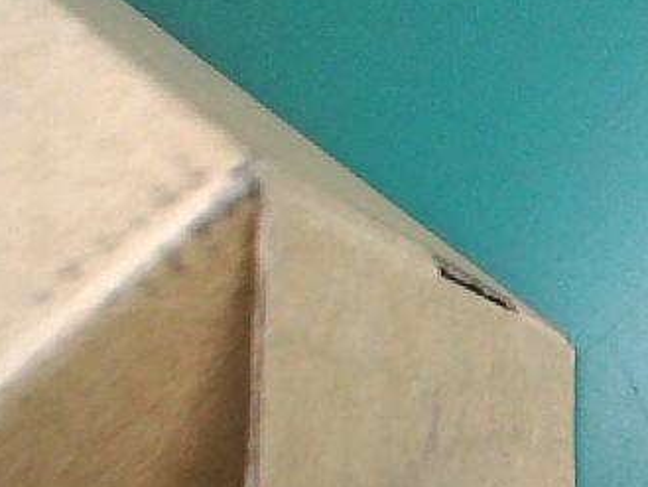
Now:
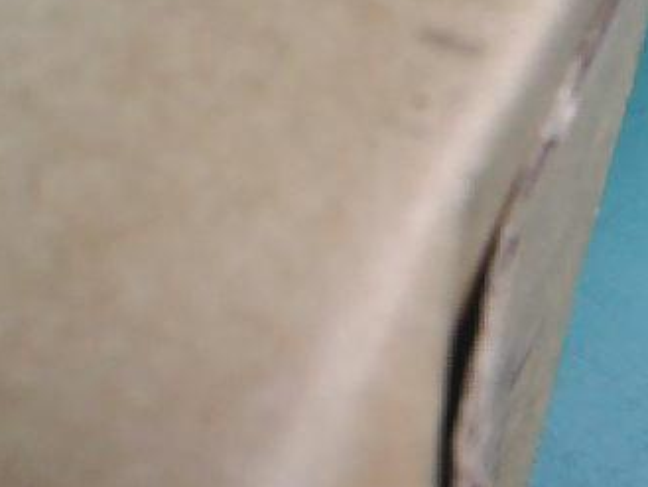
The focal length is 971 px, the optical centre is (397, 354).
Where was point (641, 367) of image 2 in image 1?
out of view
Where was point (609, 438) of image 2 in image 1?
out of view
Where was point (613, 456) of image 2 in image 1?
out of view
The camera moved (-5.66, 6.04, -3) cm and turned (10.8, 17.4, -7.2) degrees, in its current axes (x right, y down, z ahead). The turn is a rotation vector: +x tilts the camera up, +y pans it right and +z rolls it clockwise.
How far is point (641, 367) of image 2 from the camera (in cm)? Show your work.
In image 1: out of view, so can't triangulate
Depth ≈ 30.0 cm
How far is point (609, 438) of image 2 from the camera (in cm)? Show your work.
In image 1: out of view, so can't triangulate
Depth ≈ 29.3 cm
